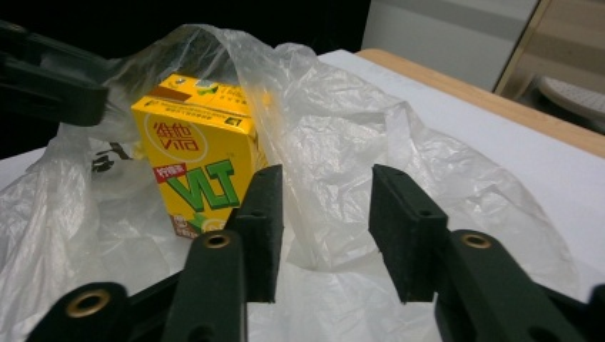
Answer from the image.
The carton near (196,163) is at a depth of 0.164 m.
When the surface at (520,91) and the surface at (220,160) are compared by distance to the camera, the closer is the surface at (220,160).
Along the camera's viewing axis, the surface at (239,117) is 0.148 m out.
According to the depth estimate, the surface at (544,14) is 1.089 m from the camera.
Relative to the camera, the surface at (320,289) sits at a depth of 0.193 m.
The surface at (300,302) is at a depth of 0.186 m.
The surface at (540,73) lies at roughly 1.168 m from the camera.
